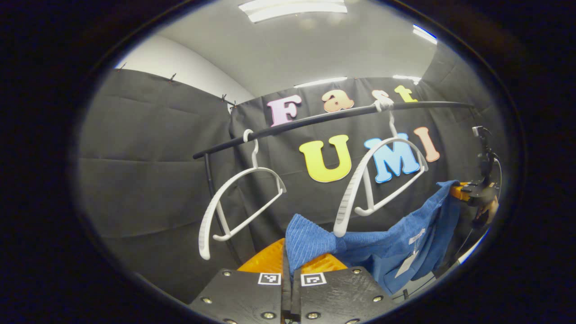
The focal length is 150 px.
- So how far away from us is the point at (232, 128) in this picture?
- 113.8 cm.
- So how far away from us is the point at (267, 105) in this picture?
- 112.1 cm.
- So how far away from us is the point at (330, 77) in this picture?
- 228.4 cm.
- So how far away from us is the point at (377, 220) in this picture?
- 67.7 cm.
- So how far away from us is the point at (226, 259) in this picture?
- 67.5 cm.
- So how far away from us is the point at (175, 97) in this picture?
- 70.4 cm.
